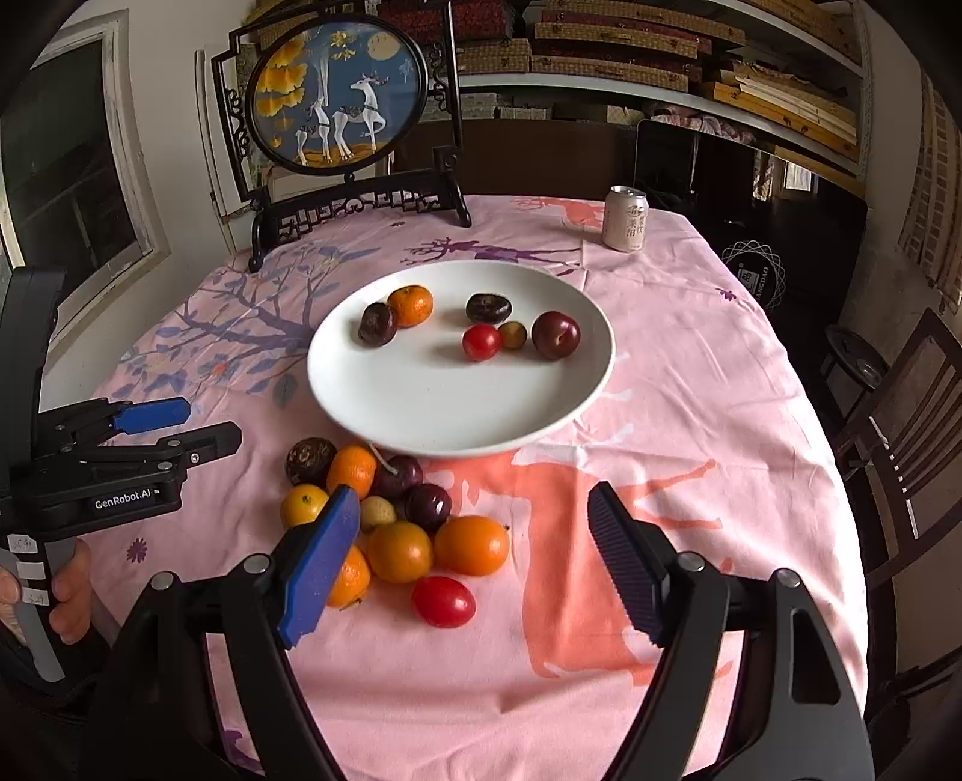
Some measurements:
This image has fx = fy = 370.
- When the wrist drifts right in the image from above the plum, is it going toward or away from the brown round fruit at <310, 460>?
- Away from.
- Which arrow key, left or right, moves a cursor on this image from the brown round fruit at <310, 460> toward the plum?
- Right.
